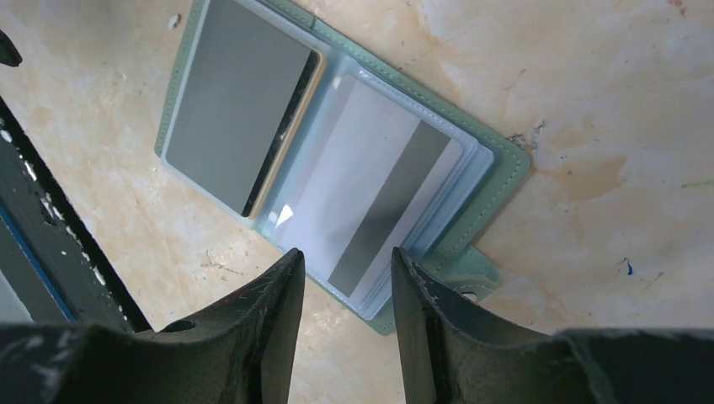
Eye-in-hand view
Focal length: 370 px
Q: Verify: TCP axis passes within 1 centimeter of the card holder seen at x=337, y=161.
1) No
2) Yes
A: 1
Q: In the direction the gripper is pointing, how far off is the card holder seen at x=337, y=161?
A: 1.2 inches
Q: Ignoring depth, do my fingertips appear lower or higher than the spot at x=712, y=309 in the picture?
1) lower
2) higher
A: 2
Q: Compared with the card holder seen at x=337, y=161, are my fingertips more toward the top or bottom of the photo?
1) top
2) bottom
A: 2
